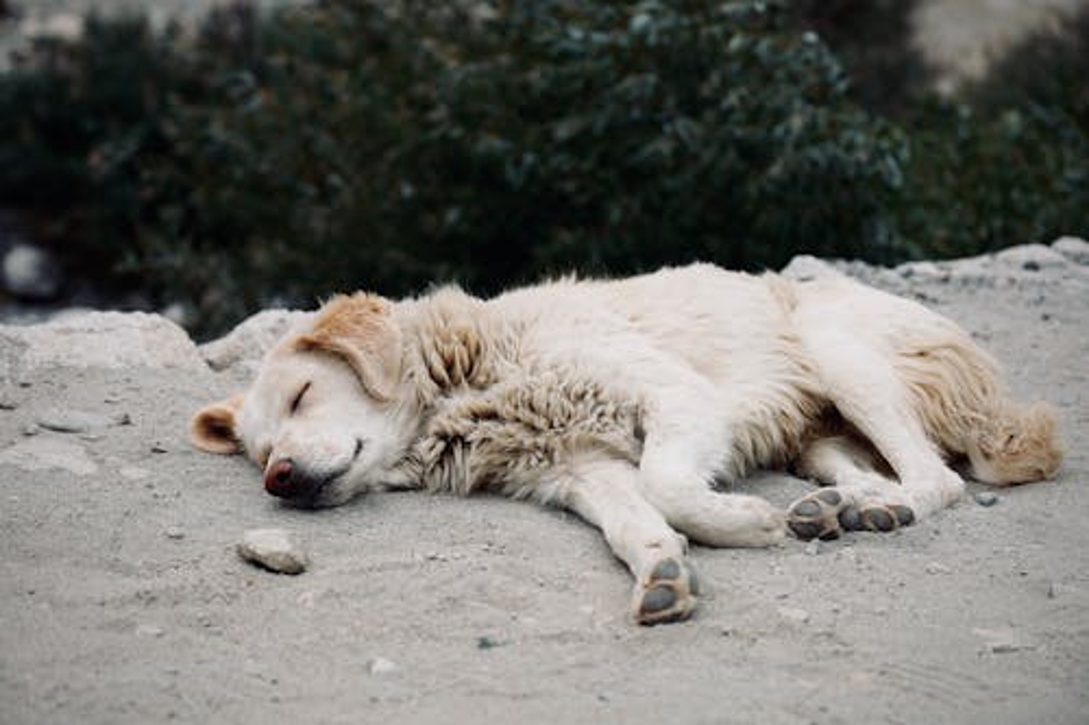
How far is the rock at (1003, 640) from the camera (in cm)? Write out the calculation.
Edges: (977, 638), (1032, 638)
True span ≈ 15.4 cm
Span in pixels = 1032 - 977 = 55 px
Focal length ≈ 1210 px
Depth = focal length * true span / span in pixels = 1210 * 15.4 / 55 = 338.8 cm
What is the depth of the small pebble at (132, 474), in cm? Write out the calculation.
Edges: (119, 468), (149, 477)
True span ≈ 12.1 cm
Span in pixels = sqrt((149 - 119)^2 + (477 - 468)^2) = 31 px
Depth = focal length * true span / span in pixels = 1210 * 12.1 / 31 = 472.3 cm
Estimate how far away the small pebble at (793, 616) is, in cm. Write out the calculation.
Edges: (777, 613), (809, 618)
True span ≈ 9.5 cm
Span in pixels = sqrt((809 - 777)^2 + (618 - 613)^2) = 32 px
Depth = focal length * true span / span in pixels = 1210 * 9.5 / 32 = 359.2 cm
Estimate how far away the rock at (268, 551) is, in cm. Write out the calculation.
Edges: (240, 538), (308, 566)
True span ≈ 23.8 cm
Span in pixels = sqrt((308 - 240)^2 + (566 - 538)^2) = 74 px
Depth = focal length * true span / span in pixels = 1210 * 23.8 / 74 = 389.2 cm
